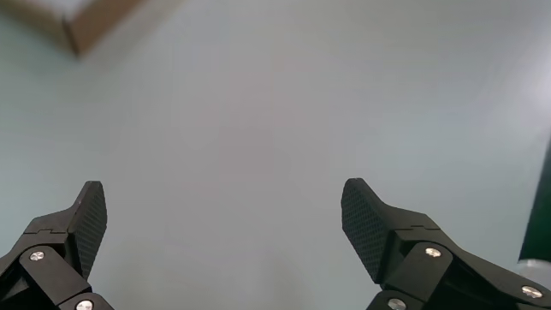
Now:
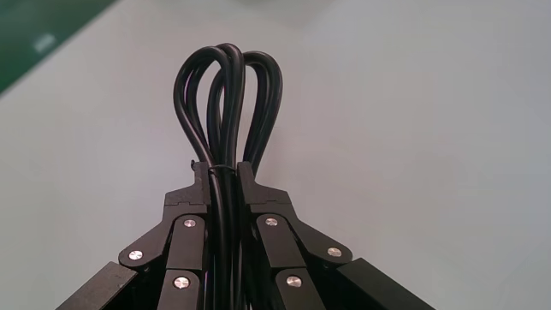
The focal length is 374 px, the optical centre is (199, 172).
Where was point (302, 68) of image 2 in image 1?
[95, 142]
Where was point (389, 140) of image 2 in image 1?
[157, 202]
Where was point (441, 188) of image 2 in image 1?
[190, 237]
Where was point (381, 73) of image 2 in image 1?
[153, 147]
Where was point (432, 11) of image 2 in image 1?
[188, 96]
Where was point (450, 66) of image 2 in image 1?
[198, 141]
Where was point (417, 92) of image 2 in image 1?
[177, 162]
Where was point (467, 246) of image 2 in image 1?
[205, 278]
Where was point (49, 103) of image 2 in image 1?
out of view
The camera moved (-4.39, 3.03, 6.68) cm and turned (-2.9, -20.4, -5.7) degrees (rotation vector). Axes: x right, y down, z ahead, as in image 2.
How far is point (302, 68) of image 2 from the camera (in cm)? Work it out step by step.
In image 1: (95, 142)
Lens distortion: small
With the camera's turn undone = (95, 142) rotated by (2.9, 20.4, 5.7) degrees = (235, 121)
Parallax in x = 235 - 302 = -67 px
Pixels from centre = 235 - 199 = 36 px
Depth = (focal length * move right - pixels from centre * move ahead) / parallax = (374 * (-4.39) - 36 * 6.68) / (-67) = (-1641.86 - 240.48) / (-67) = -1882.34 / (-67) = 28.1 cm
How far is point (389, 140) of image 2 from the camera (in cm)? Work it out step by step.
In image 1: (157, 202)
Lens distortion: small
With the camera's turn undone = (157, 202) rotated by (2.9, 20.4, 5.7) degrees = (290, 186)
Parallax in x = 290 - 389 = -99 px
Pixels from centre = 290 - 199 = 91 px
Depth = (focal length * move right - pixels from centre * move ahead) / parallax = (374 * (-4.39) - 91 * 6.68) / (-99) = (-1641.86 - 607.88) / (-99) = -2249.74 / (-99) = 22.7 cm
